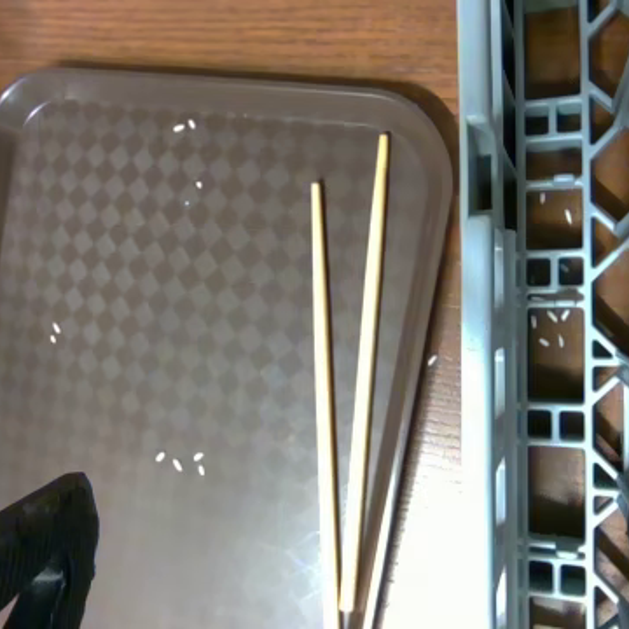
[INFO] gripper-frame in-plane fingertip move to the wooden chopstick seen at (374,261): right by 0.3 cm / down by 2.3 cm
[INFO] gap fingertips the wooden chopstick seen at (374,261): 19.7 cm
